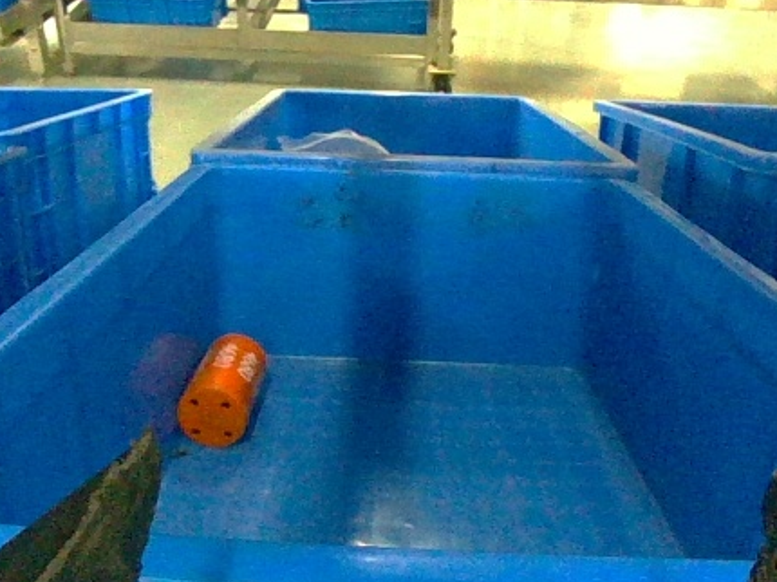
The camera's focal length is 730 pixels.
Prompt: To move the big blue plastic crate located at (483, 508) onto the spot where the orange cap located at (217, 400) is, which way and how far in camera left/right, up/down and forward/back?
Options: left 16 cm, down 6 cm, forward 3 cm | right 16 cm, down 6 cm, forward 3 cm | left 16 cm, up 6 cm, forward 3 cm | right 16 cm, up 6 cm, forward 3 cm
Response: left 16 cm, up 6 cm, forward 3 cm

Prompt: Looking at this image, is the orange cap located at (217, 400) narrow enough for a gripper whose fingers open to 3 cm?
Options: No | Yes
Response: No

